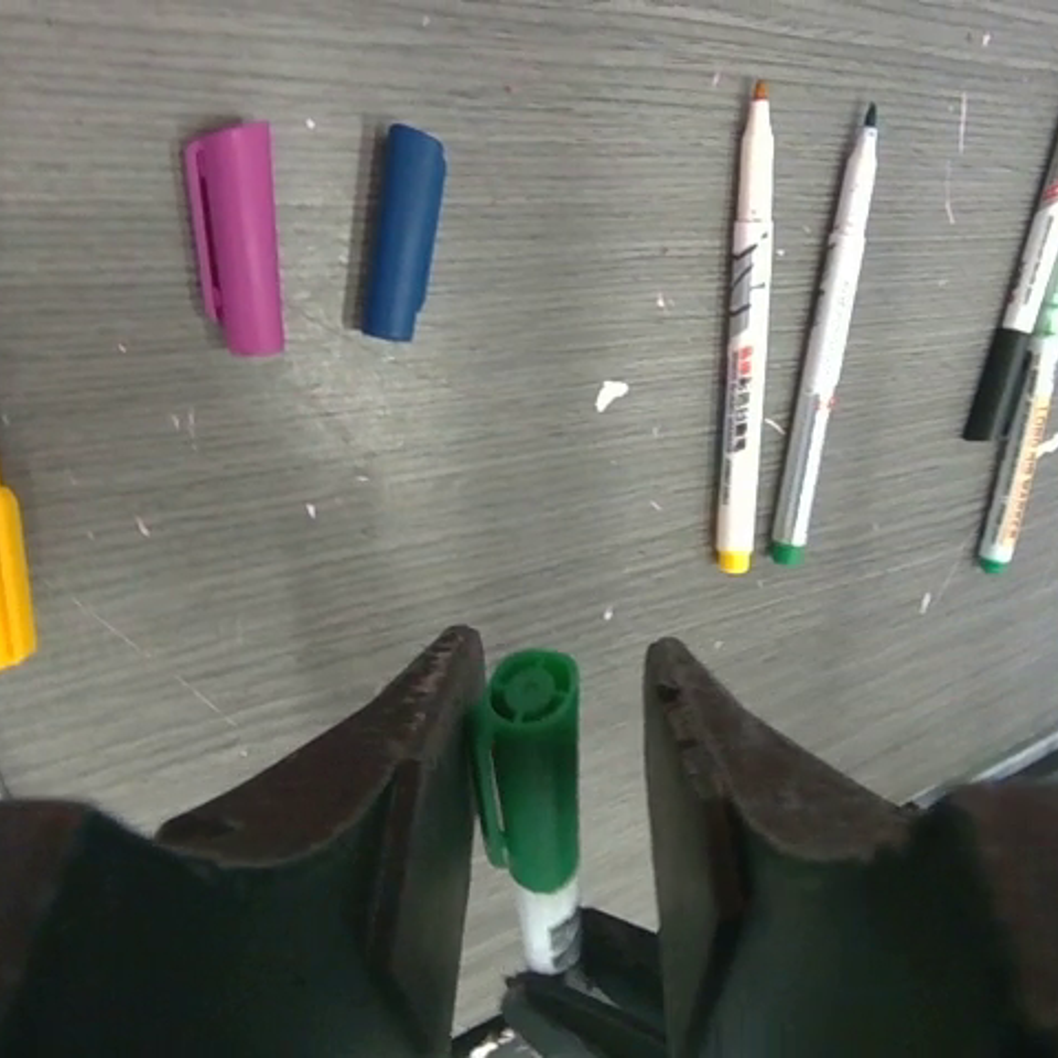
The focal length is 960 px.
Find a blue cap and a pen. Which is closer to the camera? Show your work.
Blue cap: pixel (415, 153), depth ≈ 18.6 cm
Pen: pixel (858, 186), depth ≈ 27.0 cm
Comparison: 18.6 < 27.0
Closer to the camera: blue cap
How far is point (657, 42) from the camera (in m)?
0.22
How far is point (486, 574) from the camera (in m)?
0.24
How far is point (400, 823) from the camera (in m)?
0.08
